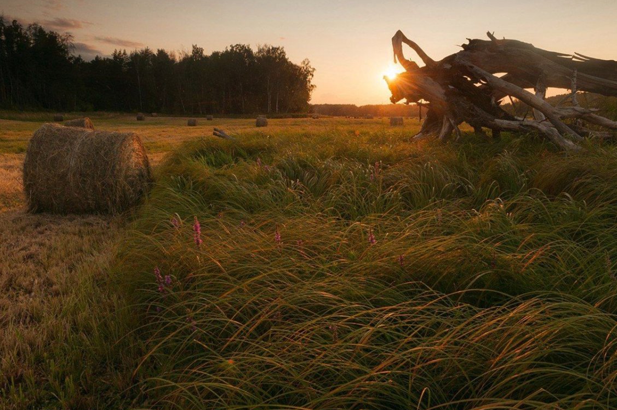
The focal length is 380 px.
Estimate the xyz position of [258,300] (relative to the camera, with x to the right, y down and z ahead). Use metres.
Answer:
(-0.29, 0.56, 2.24)

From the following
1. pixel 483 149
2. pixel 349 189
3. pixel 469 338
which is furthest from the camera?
pixel 483 149

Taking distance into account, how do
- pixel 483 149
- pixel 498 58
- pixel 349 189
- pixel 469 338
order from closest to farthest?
1. pixel 469 338
2. pixel 349 189
3. pixel 483 149
4. pixel 498 58

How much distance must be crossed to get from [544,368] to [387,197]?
2903 mm

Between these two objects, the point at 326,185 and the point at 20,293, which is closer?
the point at 20,293

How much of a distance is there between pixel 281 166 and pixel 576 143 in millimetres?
5037

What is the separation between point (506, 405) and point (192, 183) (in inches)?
177

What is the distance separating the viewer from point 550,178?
174 inches

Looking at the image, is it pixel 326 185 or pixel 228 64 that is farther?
pixel 228 64

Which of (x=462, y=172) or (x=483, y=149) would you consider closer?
(x=462, y=172)

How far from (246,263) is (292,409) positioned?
120 cm

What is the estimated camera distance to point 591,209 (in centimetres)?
361

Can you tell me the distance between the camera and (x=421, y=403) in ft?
5.01

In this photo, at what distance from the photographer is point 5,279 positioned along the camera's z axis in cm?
349

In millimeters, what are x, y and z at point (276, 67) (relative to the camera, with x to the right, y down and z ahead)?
(-5186, -22286, 61889)

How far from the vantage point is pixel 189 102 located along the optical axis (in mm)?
62978

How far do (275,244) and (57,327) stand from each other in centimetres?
159

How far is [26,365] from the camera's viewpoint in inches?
91.0

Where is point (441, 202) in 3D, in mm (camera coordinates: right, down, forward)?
(1432, -24, 4105)

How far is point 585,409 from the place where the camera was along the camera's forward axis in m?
1.42

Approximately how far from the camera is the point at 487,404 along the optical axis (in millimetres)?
1290

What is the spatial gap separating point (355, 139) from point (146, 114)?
2141 inches

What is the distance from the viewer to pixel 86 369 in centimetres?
223
